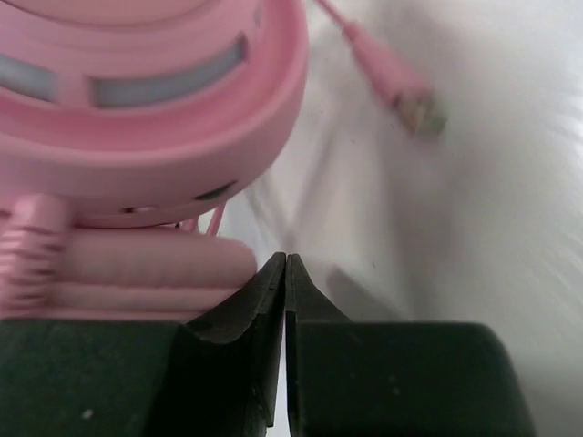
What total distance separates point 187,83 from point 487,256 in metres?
0.084

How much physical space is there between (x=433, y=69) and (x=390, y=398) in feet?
0.346

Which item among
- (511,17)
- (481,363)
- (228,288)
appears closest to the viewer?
(481,363)

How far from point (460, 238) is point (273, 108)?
6.0 centimetres

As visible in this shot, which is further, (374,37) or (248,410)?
(374,37)

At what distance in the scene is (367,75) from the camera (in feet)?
0.442

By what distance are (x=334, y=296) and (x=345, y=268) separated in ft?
0.043

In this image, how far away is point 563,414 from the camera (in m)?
0.070

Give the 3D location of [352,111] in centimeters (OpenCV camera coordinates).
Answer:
(2.1, -4.3, 14.6)

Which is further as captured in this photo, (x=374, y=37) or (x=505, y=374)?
(x=374, y=37)

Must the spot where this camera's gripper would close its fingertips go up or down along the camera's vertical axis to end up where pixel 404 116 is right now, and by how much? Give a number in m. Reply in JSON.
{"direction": "up", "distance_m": 0.051}

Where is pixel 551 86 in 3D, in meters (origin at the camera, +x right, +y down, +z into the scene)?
(0.056, -0.029, 0.078)

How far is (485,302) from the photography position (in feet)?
0.283

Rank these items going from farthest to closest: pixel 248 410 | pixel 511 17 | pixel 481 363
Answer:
1. pixel 511 17
2. pixel 248 410
3. pixel 481 363

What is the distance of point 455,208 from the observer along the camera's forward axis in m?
0.097

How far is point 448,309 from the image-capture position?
0.095m

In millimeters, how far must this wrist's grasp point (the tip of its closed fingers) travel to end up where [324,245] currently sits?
18

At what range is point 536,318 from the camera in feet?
0.248

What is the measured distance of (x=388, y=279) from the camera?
117 millimetres

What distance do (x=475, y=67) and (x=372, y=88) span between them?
44 mm

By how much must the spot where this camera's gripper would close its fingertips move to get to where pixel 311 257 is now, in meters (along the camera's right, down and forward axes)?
(0.011, 0.000, 0.013)

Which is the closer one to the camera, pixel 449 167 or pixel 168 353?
pixel 168 353

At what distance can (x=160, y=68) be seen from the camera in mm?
81

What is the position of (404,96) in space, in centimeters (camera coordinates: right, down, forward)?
(3.4, -3.9, 11.5)

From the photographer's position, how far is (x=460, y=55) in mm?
101

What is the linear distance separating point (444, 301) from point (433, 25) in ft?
0.277

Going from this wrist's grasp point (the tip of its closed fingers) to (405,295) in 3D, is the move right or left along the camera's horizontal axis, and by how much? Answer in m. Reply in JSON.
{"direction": "right", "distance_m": 0.038}
